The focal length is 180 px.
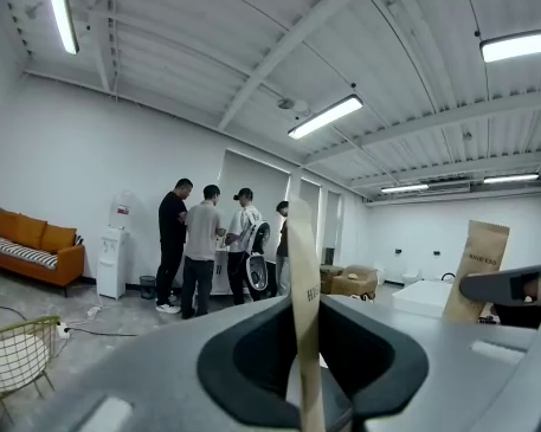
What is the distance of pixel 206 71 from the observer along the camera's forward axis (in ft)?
6.14

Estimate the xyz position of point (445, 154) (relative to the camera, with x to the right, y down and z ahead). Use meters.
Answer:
(3.230, -1.167, 2.249)

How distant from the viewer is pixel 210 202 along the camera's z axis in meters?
2.21

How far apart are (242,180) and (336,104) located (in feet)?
7.30

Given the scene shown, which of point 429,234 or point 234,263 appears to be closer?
point 234,263

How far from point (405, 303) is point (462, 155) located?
10.061ft

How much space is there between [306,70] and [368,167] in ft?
9.33

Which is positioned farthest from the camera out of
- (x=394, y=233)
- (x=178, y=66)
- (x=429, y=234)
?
(x=394, y=233)

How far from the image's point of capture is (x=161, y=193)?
2.63 metres

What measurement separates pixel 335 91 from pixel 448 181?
367.8 cm

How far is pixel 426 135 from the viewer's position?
2.01 metres

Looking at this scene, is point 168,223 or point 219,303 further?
point 219,303

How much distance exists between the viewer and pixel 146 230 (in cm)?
250.1

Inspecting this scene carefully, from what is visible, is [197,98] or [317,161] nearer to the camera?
[197,98]

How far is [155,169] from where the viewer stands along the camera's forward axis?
258.3cm

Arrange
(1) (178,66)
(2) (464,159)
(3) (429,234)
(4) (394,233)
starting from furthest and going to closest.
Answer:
(4) (394,233)
(3) (429,234)
(2) (464,159)
(1) (178,66)

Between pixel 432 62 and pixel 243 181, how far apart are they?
334.4cm

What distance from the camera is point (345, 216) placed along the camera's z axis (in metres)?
4.88

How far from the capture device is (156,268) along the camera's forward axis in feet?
8.36

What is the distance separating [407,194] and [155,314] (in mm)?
5972

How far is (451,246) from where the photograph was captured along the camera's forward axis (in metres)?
3.08

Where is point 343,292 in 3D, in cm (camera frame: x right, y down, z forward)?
(129.3, 143.5, 294.4)

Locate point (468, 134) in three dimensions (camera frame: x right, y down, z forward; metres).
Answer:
(2.973, -1.277, 1.554)
